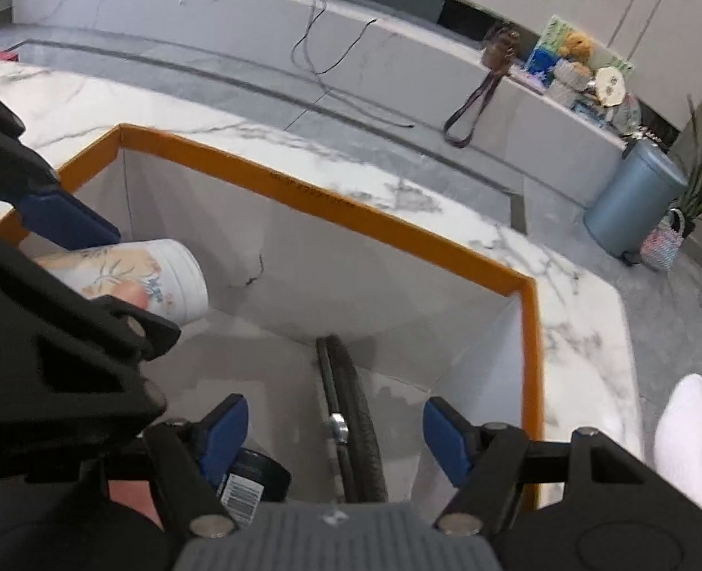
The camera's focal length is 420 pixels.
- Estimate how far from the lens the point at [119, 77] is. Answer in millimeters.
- It's roughly 1222 millimeters from the lens.
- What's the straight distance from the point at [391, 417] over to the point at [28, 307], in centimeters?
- About 21.2 centimeters apart.
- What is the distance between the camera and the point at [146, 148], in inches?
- I'd say 7.2 inches.
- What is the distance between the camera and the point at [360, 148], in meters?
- Looks like 1.251 meters.
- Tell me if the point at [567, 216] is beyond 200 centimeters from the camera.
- no
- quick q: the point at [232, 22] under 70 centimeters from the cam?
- no
